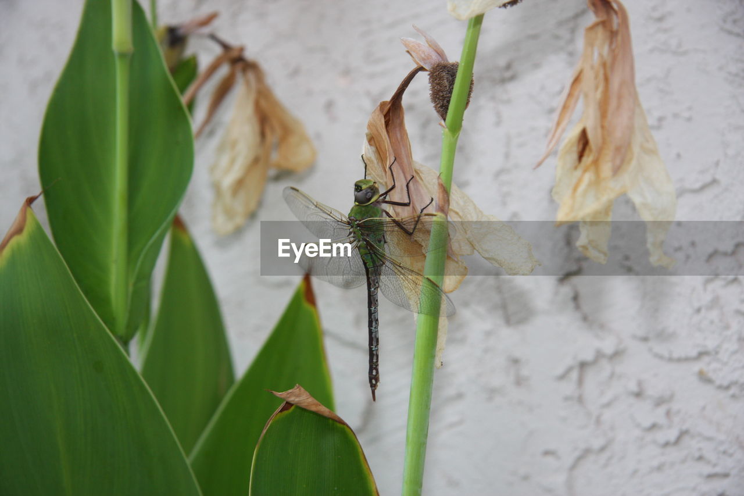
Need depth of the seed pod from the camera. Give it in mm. ~170 mm
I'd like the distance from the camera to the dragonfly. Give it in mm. ~224 mm
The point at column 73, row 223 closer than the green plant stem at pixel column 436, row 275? No
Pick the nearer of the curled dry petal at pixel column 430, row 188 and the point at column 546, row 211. The curled dry petal at pixel column 430, row 188
